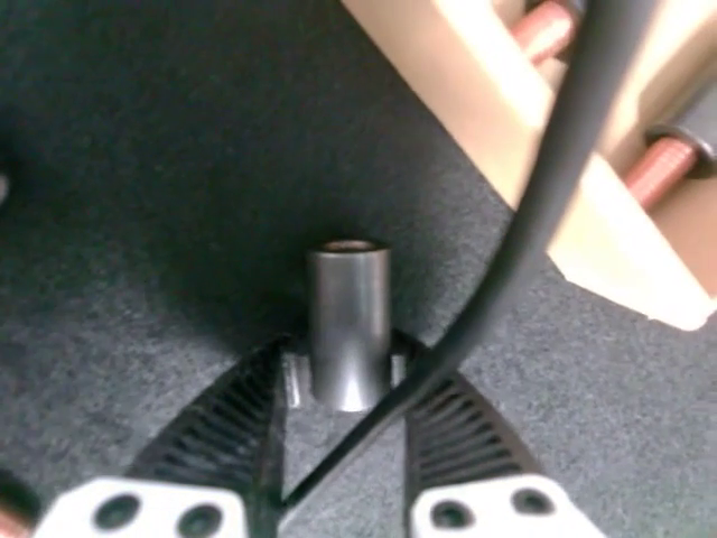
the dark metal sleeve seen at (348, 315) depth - 111 mm
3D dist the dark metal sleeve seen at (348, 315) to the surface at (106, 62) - 80 mm
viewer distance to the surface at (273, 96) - 125 mm
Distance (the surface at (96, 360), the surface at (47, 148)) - 53 mm
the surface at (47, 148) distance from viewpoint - 118 mm
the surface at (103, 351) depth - 129 mm
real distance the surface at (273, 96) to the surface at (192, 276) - 49 mm
